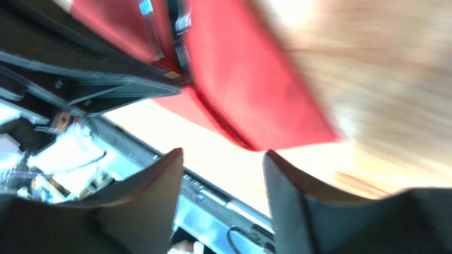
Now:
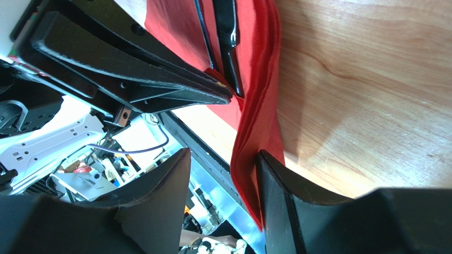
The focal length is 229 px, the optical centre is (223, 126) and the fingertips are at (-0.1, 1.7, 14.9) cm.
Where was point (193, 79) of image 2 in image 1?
[145, 69]
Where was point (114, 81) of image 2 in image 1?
[49, 79]
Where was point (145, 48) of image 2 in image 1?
[88, 36]
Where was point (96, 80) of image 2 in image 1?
[27, 76]
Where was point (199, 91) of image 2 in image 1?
[152, 82]
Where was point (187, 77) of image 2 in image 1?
[139, 68]
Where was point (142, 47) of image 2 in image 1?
[84, 35]
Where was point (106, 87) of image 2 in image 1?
[40, 84]
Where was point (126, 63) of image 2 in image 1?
[67, 54]
